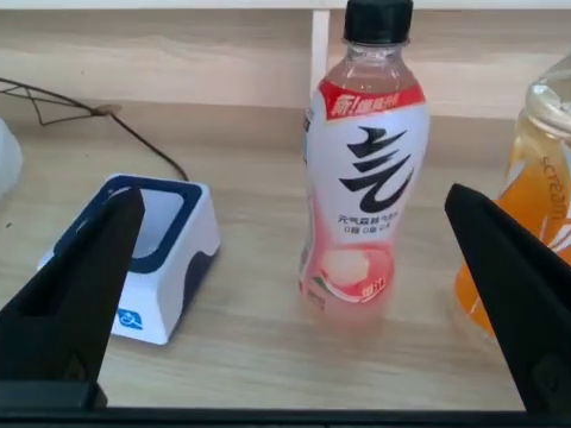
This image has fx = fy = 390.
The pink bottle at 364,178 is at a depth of 19 centimetres.
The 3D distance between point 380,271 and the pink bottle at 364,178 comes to 8 centimetres.
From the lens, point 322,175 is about 20 centimetres away.
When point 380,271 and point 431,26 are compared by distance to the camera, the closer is point 380,271.
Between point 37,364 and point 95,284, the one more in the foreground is point 37,364.
